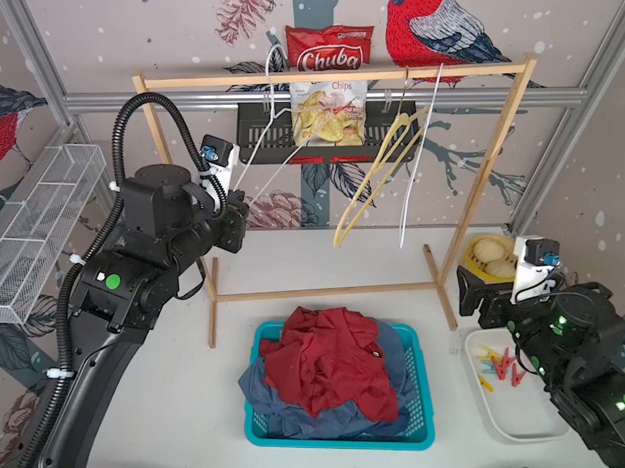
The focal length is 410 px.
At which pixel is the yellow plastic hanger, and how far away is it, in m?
(344, 235), 0.710 m
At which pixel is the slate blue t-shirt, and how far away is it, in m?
(282, 415), 0.800 m
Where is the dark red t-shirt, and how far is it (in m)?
(322, 357), 0.698 m
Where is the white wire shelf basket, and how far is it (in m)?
(3, 291), 0.708 m
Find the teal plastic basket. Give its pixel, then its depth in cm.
(421, 429), 78.2 cm
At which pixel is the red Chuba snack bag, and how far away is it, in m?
(333, 48), 0.859 m
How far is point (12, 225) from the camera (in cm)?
75.0
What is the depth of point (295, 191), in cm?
120.1
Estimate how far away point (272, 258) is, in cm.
117.5
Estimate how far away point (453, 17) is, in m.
0.854
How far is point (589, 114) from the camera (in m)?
0.964
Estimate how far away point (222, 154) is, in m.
0.495
